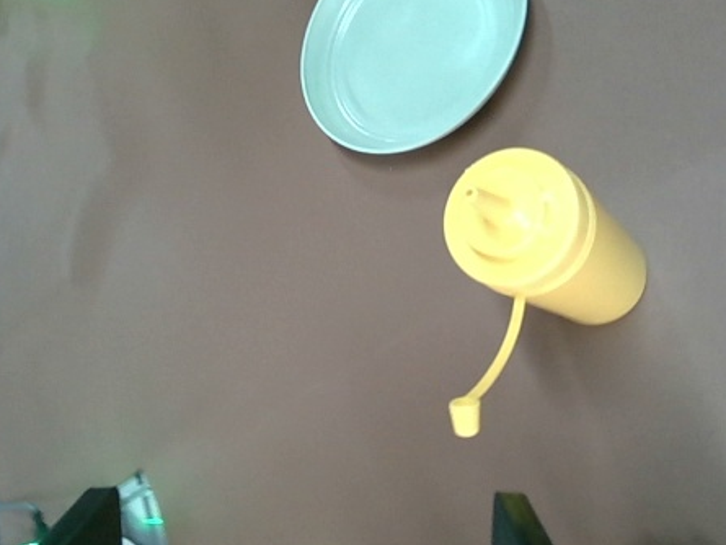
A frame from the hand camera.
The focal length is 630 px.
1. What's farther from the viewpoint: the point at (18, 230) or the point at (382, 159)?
The point at (18, 230).
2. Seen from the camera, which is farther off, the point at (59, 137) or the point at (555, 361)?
The point at (59, 137).
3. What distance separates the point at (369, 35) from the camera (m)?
0.535 m.
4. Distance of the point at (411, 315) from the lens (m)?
0.476 m.
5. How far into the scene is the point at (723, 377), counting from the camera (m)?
0.361 m.
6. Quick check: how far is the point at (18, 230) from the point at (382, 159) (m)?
0.540 m.
